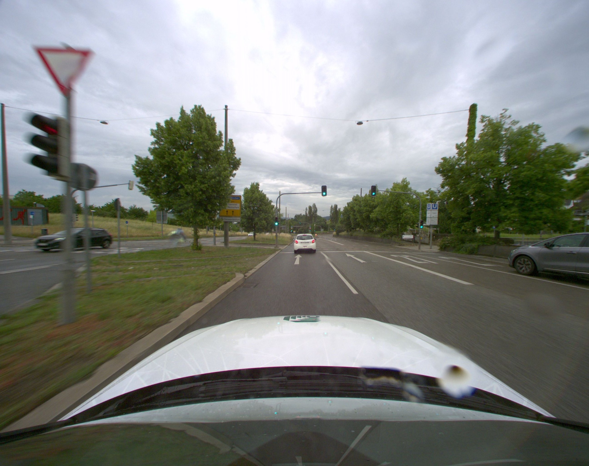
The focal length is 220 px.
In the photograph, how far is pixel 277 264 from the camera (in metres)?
10.8

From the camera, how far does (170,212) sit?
48.6 ft

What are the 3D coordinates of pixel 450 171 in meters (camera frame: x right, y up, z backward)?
(10.55, 4.12, -15.25)

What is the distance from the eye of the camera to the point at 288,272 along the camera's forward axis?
8.54 meters

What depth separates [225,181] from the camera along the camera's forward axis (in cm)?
1362

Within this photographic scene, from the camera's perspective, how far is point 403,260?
1079 centimetres

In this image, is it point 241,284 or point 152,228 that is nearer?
point 241,284

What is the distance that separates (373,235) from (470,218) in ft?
71.2

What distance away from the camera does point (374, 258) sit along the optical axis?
12.0 metres

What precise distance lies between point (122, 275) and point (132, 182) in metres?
21.6

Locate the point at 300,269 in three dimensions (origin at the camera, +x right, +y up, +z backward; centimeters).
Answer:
(6, -154, -897)

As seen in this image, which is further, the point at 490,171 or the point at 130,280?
the point at 490,171

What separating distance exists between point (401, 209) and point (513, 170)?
15.1 meters

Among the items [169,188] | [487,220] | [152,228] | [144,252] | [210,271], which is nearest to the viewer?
[210,271]

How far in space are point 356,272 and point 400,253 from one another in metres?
9.21

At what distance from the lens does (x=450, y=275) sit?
23.7 ft

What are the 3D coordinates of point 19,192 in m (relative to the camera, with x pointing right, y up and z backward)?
(-97.65, 13.55, -77.08)

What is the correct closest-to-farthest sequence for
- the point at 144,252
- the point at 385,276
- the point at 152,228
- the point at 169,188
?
the point at 385,276 < the point at 144,252 < the point at 169,188 < the point at 152,228

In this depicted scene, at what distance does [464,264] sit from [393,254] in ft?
14.7

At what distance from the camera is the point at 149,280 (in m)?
6.34

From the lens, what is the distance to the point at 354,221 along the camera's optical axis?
49.7 meters

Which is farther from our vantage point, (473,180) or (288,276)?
(473,180)

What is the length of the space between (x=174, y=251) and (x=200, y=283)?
9.44 m
